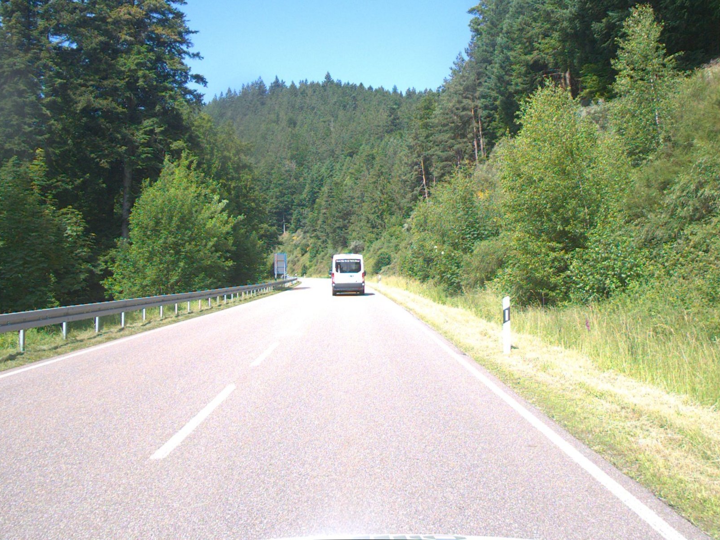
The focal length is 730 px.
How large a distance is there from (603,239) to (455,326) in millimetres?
4302

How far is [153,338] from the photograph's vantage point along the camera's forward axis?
1711 cm

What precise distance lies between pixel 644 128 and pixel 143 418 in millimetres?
18071

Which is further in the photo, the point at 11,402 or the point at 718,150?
the point at 718,150

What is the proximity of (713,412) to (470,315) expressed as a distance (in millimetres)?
16207

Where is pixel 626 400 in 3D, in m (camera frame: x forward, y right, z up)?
(8.50, 3.13, -1.46)

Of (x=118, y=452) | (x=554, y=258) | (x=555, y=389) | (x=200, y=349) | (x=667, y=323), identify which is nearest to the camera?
(x=118, y=452)

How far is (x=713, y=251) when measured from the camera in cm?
1598

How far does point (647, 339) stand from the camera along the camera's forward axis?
13276 mm

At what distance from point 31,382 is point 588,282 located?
13.3m

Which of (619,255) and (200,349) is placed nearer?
(200,349)

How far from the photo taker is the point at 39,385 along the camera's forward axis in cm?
993

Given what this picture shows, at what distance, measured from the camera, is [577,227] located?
63.4 ft

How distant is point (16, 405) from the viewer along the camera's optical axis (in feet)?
27.7

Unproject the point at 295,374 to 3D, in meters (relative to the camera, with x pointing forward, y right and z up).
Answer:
(10.82, -0.96, -1.48)

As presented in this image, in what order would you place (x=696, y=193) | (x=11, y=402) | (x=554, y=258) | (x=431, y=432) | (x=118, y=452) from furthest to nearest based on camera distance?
(x=554, y=258)
(x=696, y=193)
(x=11, y=402)
(x=431, y=432)
(x=118, y=452)

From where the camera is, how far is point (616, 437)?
684 centimetres

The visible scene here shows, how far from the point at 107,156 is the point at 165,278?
10.9m

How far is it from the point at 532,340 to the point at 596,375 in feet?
15.1

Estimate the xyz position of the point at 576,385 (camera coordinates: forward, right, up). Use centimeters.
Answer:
(987, 296, -150)

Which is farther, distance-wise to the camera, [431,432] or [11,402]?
[11,402]

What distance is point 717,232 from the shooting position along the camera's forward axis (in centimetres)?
1642

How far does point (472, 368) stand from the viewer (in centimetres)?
1167
